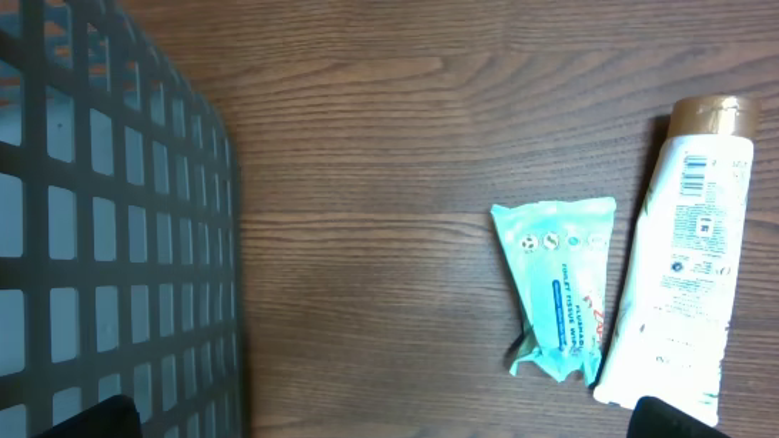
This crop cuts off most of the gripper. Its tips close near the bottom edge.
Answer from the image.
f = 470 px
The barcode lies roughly 30.0 cm from the fingertips.
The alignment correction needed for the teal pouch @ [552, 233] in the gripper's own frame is 12.1 cm right and 5.1 cm down.
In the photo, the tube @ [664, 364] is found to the right of the gripper.
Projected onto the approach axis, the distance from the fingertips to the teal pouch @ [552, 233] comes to 22.0 cm.
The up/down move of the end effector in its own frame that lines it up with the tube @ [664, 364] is 12.6 cm down.
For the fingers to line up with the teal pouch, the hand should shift 12.1 cm right.
